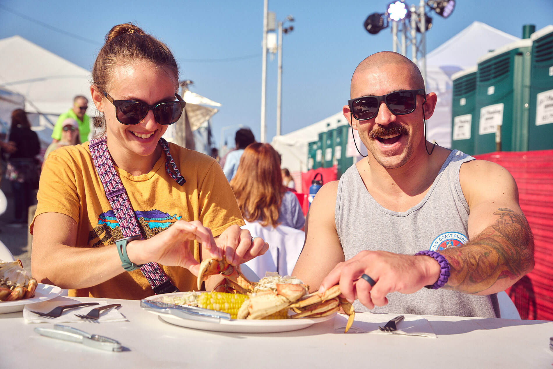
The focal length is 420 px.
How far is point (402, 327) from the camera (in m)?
1.35
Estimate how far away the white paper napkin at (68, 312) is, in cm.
129.2
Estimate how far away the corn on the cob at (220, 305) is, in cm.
129.1
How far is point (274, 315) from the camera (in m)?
1.28
